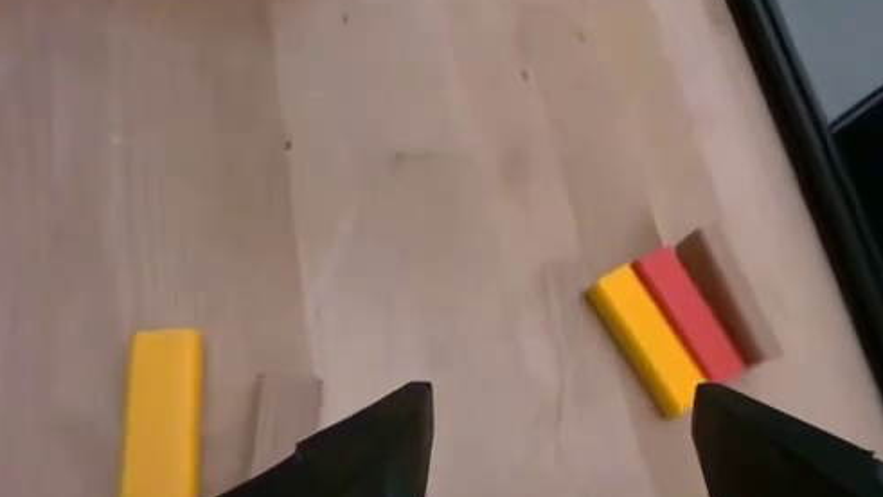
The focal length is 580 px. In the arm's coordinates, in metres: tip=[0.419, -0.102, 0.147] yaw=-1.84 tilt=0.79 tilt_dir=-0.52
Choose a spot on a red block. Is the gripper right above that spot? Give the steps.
Red block: pixel (687, 314)
Spot straight below the gripper: (452, 485)
Gap right in the picture ≈ 0.111 m
Gap up in the picture ≈ 0.083 m
Picture right, in the arm's axes = (cos(yaw), sin(yaw)) = (cos(-1.84), sin(-1.84)) = (-0.266, -0.964)
Picture up, in the arm's axes = (-sin(yaw), cos(yaw)) = (0.964, -0.266)
Move = gap right * picture right + gap up * picture up = 0.111 * (-0.266, -0.964) + 0.083 * (0.964, -0.266) = (0.050, -0.129) m
New position = tip + move = (0.419, -0.102) + (0.050, -0.129) = (0.469, -0.231) m
Length of the move = sqrt(0.050^2 + (-0.129)^2) = 0.138 m
Lined up (within 0.02 m)? 0.138 >= 0.02, so no
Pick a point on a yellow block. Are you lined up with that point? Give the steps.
Yellow block: pixel (628, 310)
Spot straight below the gripper: (452, 485)
Gap right in the picture ≈ 0.079 m
Gap up in the picture ≈ 0.081 m
Picture right, in the arm's axes = (cos(yaw), sin(yaw)) = (cos(-1.84), sin(-1.84)) = (-0.266, -0.964)
Picture up, in the arm's axes = (-sin(yaw), cos(yaw)) = (0.964, -0.266)
Move = gap right * picture right + gap up * picture up = 0.079 * (-0.266, -0.964) + 0.081 * (0.964, -0.266) = (0.057, -0.098) m
New position = tip + move = (0.419, -0.102) + (0.057, -0.098) = (0.476, -0.200) m
Length of the move = sqrt(0.057^2 + (-0.098)^2) = 0.113 m
Lined up (within 0.02 m)? 0.113 >= 0.02, so no
